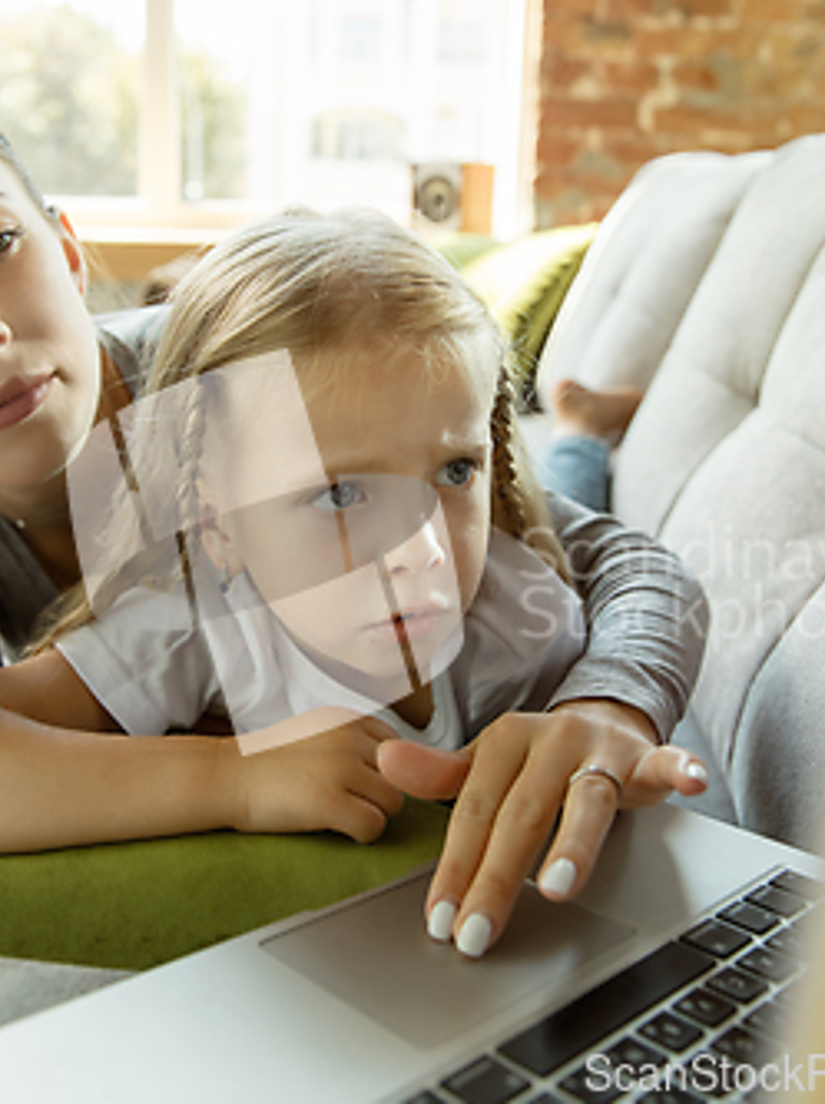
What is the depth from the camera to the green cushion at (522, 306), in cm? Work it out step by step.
Opposite edges: (590, 223), (526, 412)
Actual size across the line of sight ~ 22.7 cm
Size in the image = sqrt((590 - 526)**2 + (412 - 223)**2) = 200 px
Focal length ~ 1090 px
Depth = focal length * actual size / size in the image = 1090 * 22.7 / 200 = 123.7 cm
